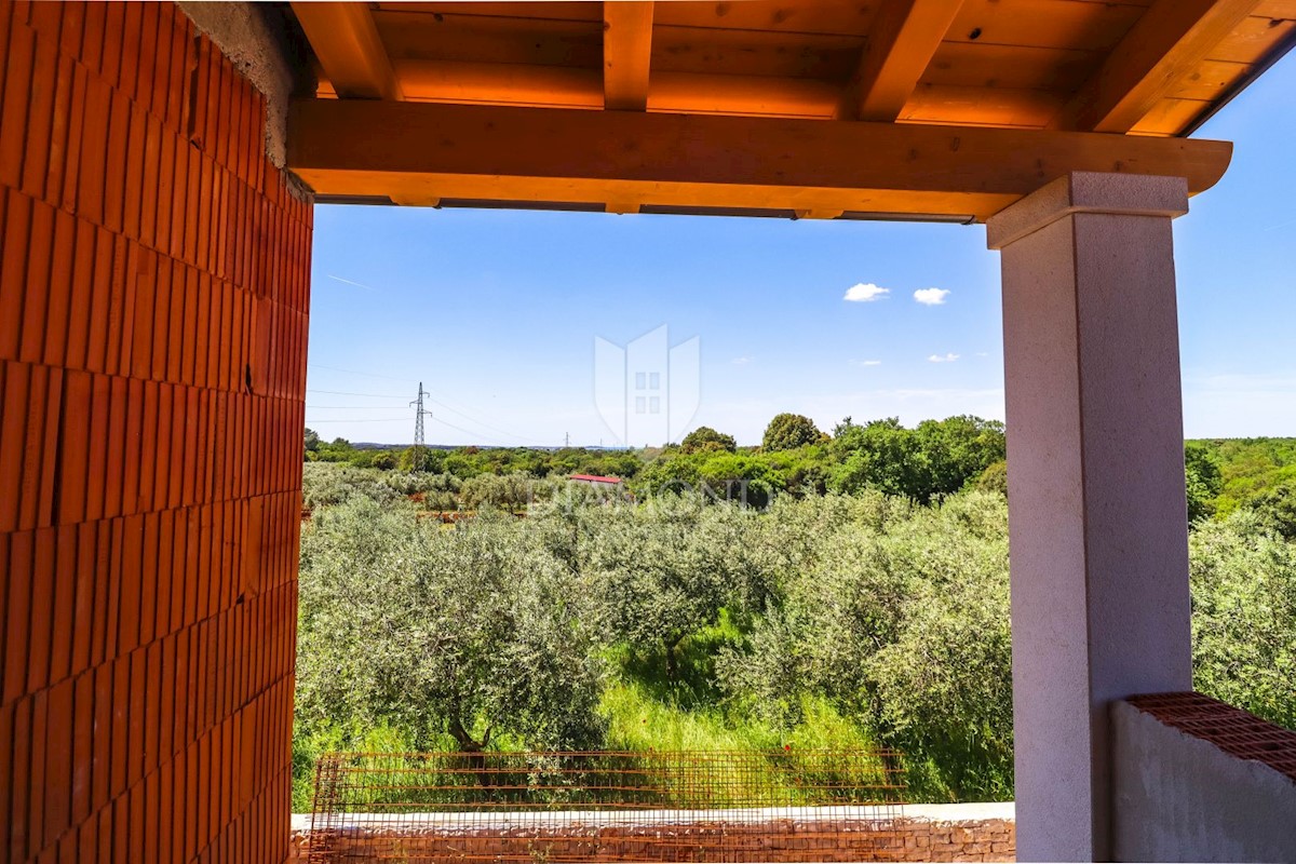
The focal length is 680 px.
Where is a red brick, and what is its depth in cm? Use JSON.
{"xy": [40, 112], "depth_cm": 98.1}
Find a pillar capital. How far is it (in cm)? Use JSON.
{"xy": [1089, 200], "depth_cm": 161.5}
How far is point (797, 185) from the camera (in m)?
1.672
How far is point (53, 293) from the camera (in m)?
1.004
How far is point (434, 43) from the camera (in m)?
1.616
